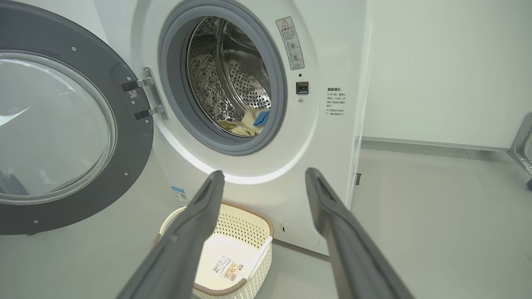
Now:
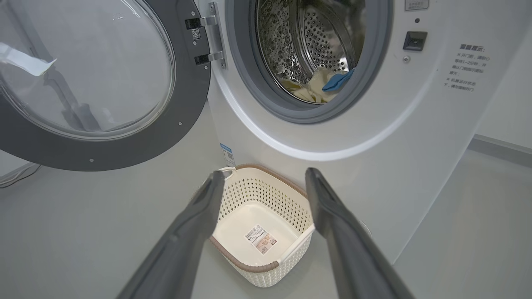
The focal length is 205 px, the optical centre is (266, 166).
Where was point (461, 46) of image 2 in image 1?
[328, 89]
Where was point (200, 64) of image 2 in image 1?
[140, 119]
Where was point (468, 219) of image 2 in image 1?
[390, 204]
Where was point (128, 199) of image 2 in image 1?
[76, 267]
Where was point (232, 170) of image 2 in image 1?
hidden
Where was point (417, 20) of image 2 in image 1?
[300, 74]
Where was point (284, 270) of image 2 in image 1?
[254, 287]
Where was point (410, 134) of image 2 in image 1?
[317, 149]
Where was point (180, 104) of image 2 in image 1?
[126, 157]
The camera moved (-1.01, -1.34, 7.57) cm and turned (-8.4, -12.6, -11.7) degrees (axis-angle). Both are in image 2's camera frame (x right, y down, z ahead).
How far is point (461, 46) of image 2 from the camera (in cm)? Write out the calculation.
In image 1: (328, 89)
Lens distortion: too large to triangulate
Depth ≈ 20.8 cm
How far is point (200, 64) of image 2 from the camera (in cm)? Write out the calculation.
In image 1: (140, 119)
Lens distortion: small
With the camera's turn undone = (140, 119) rotated by (8.4, 12.6, 11.7) degrees = (205, 73)
Parallax in y = 73 - 64 = 9 px, too small to triangulate
Depth ≈ 48.7 cm
